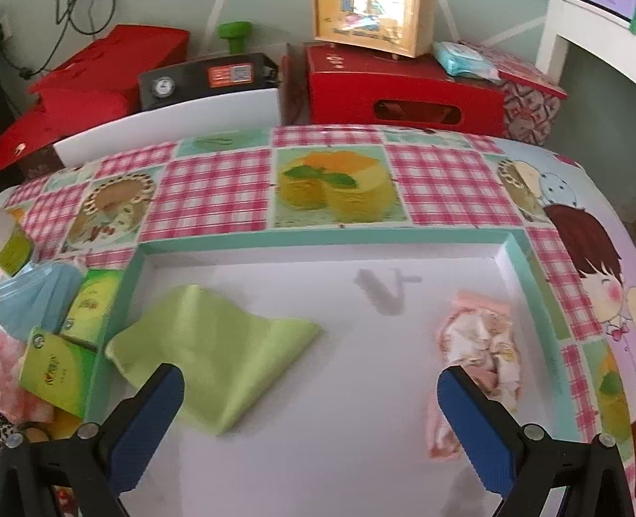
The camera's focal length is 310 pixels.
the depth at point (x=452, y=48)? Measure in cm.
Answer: 40.6 cm.
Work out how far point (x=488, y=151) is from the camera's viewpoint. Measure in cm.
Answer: 32.6 cm.
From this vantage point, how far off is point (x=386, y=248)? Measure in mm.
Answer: 217 mm.
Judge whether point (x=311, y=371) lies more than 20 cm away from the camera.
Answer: No.
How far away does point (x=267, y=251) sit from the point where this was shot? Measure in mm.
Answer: 217 mm.
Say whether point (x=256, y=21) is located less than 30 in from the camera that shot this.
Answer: Yes.
